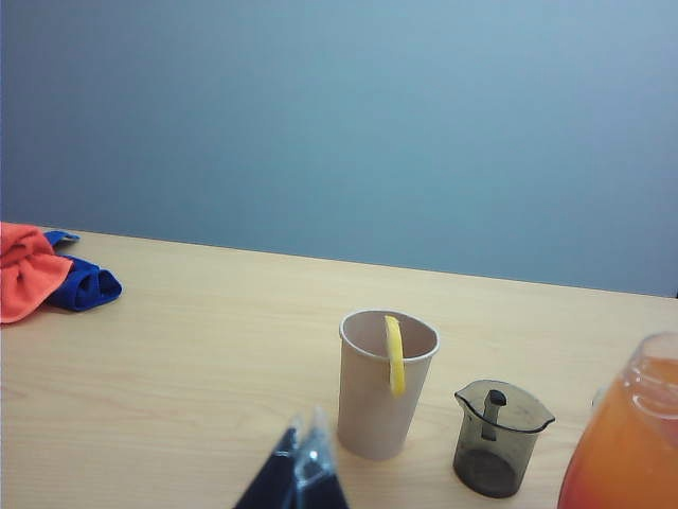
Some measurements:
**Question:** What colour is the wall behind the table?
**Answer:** Greyish blue

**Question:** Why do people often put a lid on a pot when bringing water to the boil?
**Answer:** A lid traps heat and steam, so the water boils faster.

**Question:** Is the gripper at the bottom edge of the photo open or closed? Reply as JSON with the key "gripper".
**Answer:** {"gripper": "closed"}

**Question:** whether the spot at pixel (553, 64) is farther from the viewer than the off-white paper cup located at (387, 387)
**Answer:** yes

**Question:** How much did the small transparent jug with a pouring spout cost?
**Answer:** The photo can't tell us what the jug cost.

